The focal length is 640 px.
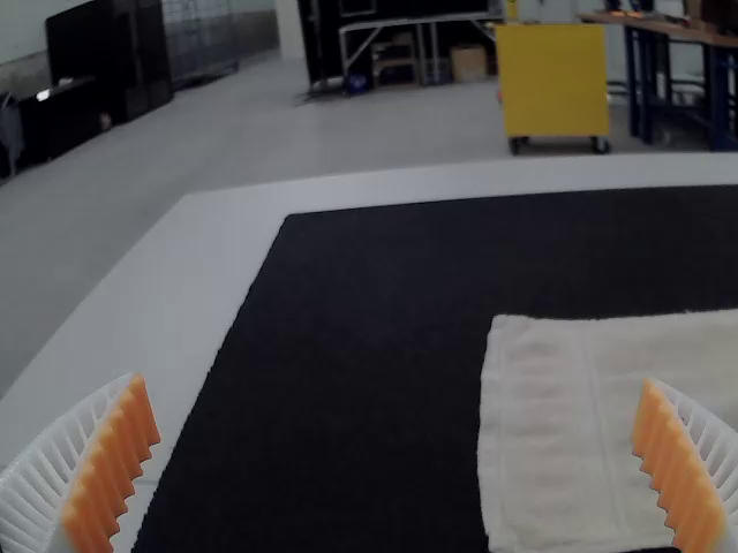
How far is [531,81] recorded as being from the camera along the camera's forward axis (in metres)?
3.624

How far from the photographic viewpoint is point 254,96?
23.869 feet

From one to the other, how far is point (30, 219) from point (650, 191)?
4.657 meters

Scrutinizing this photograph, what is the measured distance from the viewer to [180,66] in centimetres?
779.4

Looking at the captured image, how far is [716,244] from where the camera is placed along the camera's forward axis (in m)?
0.667

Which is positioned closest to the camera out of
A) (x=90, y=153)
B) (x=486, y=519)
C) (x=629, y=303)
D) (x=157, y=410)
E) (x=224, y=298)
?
(x=486, y=519)

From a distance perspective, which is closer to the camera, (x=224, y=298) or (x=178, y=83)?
(x=224, y=298)

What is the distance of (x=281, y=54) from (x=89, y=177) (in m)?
5.228

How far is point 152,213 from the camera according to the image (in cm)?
371.9

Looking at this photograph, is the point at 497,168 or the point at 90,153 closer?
the point at 497,168

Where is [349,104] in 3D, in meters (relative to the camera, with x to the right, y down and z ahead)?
(-0.480, -1.841, 6.147)

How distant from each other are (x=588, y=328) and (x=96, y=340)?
0.500 m

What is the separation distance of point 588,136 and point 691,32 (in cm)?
140.6

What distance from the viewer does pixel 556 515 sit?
0.344 m

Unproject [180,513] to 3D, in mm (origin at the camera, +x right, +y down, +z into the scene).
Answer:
(-145, 150, 377)

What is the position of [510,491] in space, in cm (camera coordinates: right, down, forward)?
(6.9, 12.6, 37.1)

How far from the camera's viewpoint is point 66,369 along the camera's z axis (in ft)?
1.855

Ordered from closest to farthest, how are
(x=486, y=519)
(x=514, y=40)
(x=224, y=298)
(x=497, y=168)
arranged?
(x=486, y=519)
(x=224, y=298)
(x=497, y=168)
(x=514, y=40)

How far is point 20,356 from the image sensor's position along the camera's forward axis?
2233 mm

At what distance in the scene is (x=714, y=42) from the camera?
2.555 m

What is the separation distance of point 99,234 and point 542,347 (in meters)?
3.620

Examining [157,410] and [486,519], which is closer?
[486,519]

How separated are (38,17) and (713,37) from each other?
678.0 cm
